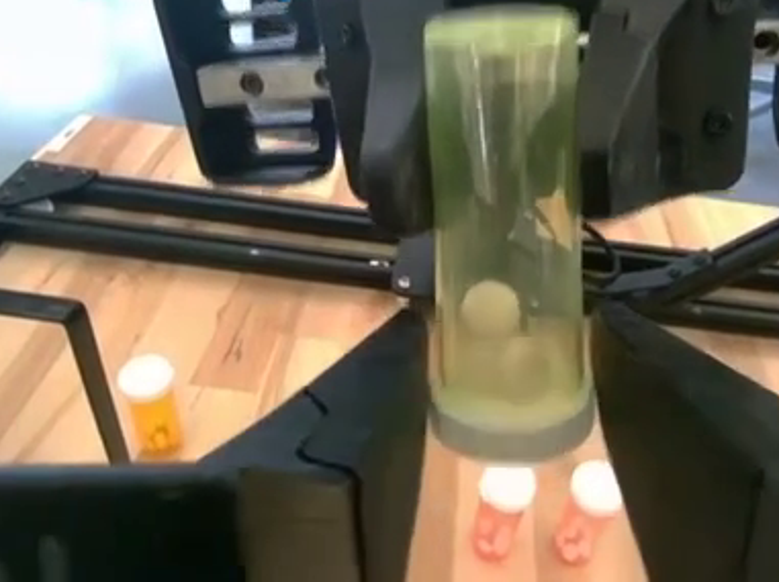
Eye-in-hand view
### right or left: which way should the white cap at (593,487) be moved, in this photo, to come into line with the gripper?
Left.

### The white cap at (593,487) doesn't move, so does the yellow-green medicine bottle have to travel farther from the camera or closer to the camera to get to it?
Farther.

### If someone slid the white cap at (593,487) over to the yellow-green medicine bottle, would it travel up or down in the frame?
Up.

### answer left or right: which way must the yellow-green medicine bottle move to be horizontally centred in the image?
Left.

